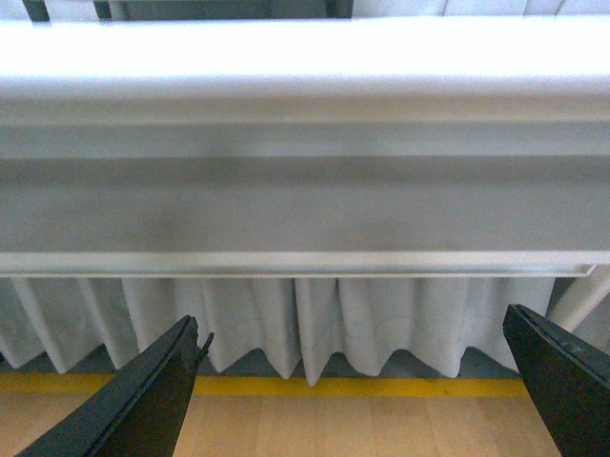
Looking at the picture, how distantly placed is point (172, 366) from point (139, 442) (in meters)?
0.016

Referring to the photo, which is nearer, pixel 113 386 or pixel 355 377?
pixel 113 386

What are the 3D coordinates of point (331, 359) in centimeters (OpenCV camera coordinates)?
(5.7, 28.2, 84.5)

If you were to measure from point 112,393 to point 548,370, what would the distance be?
0.091 meters

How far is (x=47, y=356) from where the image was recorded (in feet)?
2.906

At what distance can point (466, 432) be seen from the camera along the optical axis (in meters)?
0.760

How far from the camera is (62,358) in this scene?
0.792 metres

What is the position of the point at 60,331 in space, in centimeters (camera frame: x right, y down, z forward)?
(-50.9, 20.5, 78.1)

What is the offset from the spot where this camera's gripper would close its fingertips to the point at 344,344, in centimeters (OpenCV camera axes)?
(7.4, 21.3, 70.2)

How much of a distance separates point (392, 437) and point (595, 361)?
2.608ft

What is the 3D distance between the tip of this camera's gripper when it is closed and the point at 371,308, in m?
0.738

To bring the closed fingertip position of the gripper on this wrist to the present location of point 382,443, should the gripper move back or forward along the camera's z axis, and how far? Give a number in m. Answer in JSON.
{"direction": "forward", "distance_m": 0.651}

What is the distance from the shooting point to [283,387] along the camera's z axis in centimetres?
83.8

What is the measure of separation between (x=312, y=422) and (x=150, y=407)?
794 millimetres

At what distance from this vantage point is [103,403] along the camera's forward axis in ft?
0.227

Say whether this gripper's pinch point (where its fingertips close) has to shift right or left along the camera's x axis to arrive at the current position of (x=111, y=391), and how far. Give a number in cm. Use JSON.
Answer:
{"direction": "left", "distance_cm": 4.5}

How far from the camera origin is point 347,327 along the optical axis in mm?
758

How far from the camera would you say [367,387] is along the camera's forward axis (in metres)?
0.833

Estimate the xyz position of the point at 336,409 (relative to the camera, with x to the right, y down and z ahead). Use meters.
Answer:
(0.066, 0.375, 0.801)

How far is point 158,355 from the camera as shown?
81 millimetres

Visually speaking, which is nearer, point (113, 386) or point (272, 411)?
point (113, 386)

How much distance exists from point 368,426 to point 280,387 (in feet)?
0.660

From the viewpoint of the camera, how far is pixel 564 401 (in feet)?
0.261

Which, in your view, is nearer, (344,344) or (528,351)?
(528,351)

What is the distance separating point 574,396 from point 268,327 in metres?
0.709
